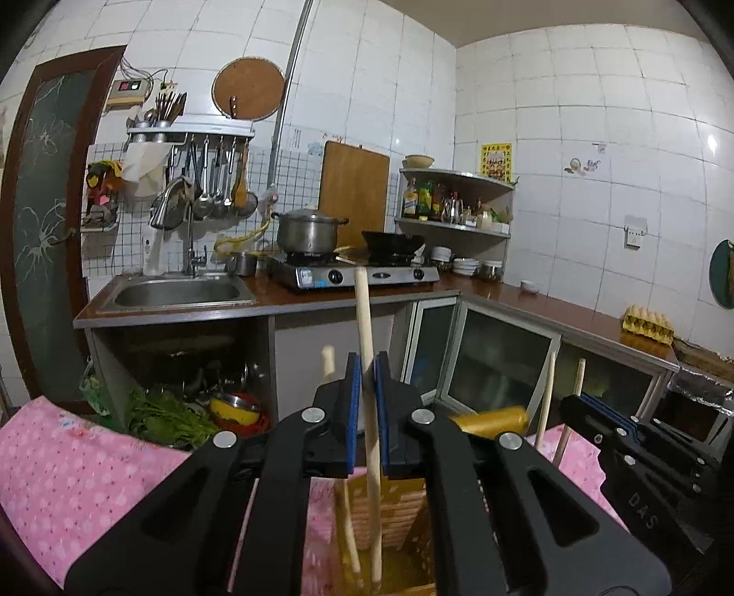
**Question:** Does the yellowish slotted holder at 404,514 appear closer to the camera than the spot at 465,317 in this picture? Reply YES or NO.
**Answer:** YES

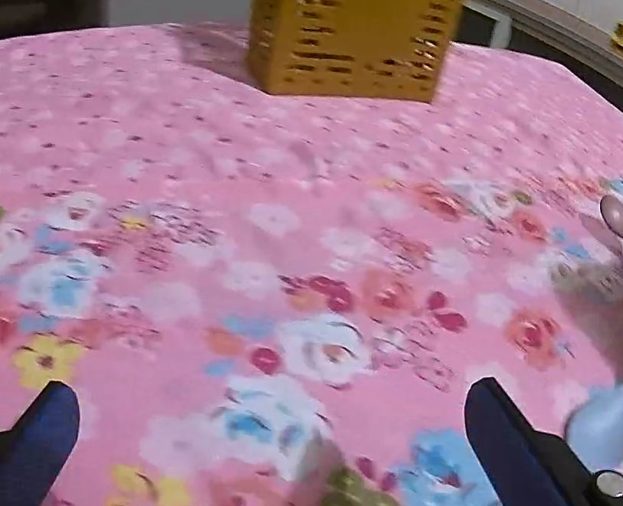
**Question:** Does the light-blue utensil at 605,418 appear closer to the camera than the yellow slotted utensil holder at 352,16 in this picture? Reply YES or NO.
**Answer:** YES

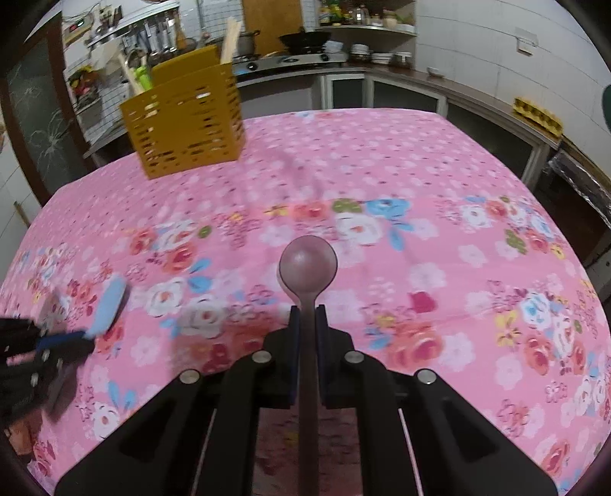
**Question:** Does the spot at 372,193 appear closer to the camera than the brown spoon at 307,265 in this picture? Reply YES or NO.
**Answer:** NO

